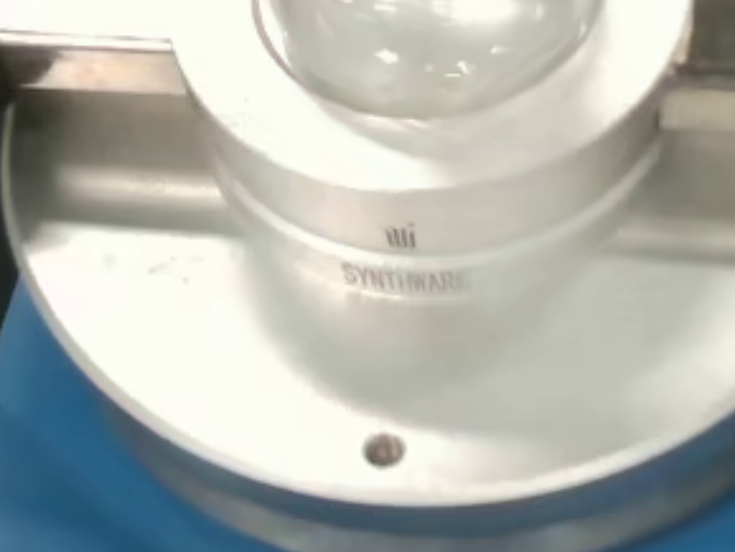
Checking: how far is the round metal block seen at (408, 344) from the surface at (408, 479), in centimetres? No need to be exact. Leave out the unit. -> 2
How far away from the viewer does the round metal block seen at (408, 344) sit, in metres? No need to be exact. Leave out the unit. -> 0.25
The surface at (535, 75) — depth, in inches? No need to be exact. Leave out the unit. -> 9
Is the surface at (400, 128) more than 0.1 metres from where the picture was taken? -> Yep.
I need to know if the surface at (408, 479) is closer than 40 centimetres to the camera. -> Yep.
